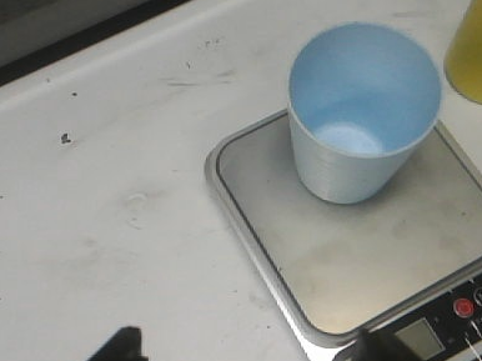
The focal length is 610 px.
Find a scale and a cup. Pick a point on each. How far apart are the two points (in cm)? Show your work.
Scale: pixel (425, 262), depth ~ 35.2 cm
Cup: pixel (363, 84), depth ~ 33.8 cm
Difference across the image ~ 10.6 cm
Depth difference = 35.2 - 33.8 = 1.4 cm
Total distance = sqrt(difference across the image**2 + depth difference**2) = sqrt(10.6**2 + 1.4**2) = 10.7 cm
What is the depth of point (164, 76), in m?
0.44
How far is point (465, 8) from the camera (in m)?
0.46
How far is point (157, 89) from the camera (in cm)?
43.6
